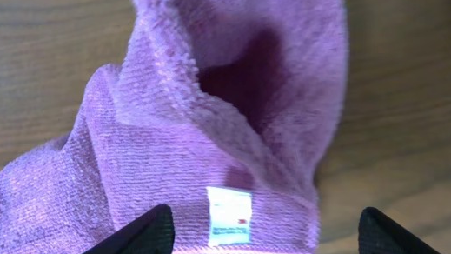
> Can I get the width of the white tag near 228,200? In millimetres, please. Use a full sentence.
In reality, the white tag near 228,200 is 21mm wide.
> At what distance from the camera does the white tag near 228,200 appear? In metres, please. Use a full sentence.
In camera coordinates, the white tag near 228,200 has a depth of 0.14m.
